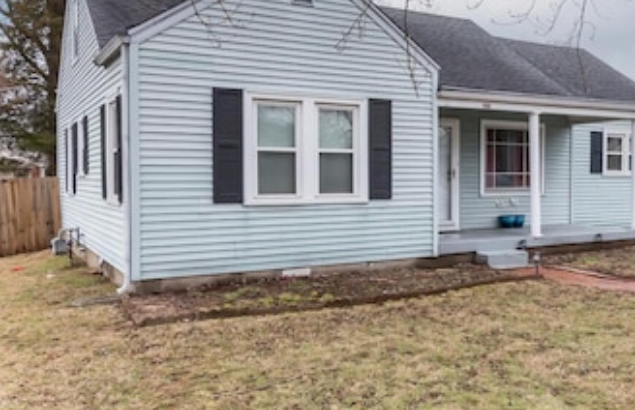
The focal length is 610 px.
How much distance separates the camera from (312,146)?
27.7 feet

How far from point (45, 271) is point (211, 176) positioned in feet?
13.0

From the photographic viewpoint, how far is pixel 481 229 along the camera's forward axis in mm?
11610

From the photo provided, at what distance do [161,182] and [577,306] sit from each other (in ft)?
17.3

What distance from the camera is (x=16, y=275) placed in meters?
10.2

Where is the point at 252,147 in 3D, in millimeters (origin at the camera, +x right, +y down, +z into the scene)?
(-820, -767, 8201)

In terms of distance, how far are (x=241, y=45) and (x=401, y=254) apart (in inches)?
152

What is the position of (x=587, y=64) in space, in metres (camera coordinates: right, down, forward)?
(6.78, -3.52, 14.32)

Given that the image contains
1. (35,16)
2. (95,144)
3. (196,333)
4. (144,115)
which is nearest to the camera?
(196,333)

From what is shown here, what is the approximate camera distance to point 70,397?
4616 mm

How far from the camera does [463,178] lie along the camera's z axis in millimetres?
11525

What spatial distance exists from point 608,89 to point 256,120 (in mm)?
8699

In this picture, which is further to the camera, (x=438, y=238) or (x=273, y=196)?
(x=438, y=238)

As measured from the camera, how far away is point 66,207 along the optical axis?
42.2ft

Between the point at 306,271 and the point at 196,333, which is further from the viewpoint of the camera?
the point at 306,271

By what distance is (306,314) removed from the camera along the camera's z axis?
6821mm

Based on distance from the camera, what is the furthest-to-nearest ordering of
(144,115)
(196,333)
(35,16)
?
(35,16)
(144,115)
(196,333)

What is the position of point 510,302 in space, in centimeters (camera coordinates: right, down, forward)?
(234, 118, 713)

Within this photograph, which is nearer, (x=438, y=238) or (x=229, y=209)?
(x=229, y=209)

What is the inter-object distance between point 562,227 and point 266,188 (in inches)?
261

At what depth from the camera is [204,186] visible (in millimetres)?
8063

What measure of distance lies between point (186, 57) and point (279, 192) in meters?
2.12

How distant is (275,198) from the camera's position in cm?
837
